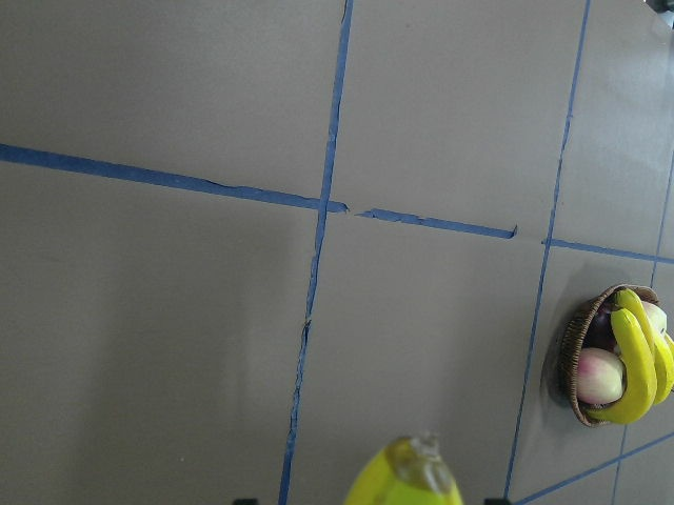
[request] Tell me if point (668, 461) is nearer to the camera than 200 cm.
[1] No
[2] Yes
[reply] [2] Yes
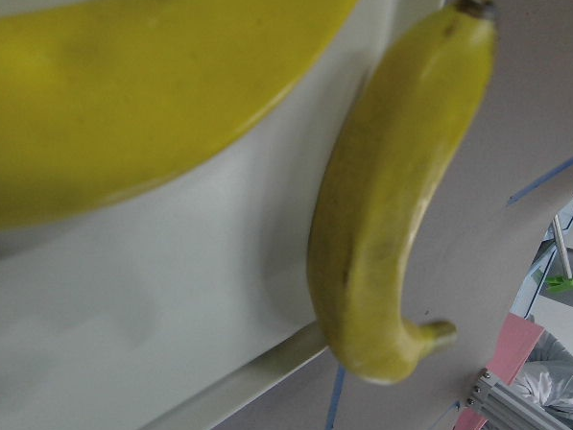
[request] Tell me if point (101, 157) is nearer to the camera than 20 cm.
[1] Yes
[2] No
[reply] [1] Yes
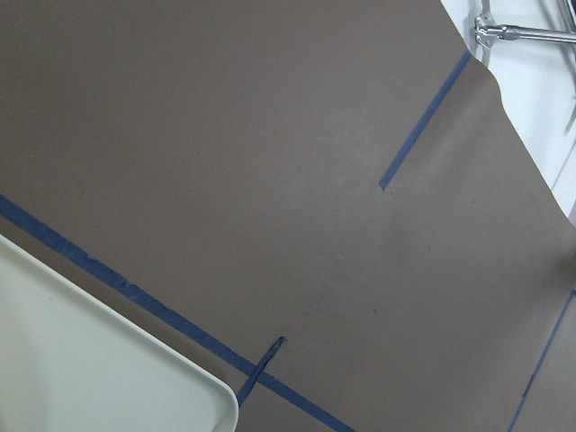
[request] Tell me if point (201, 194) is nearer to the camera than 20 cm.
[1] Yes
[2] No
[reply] [2] No
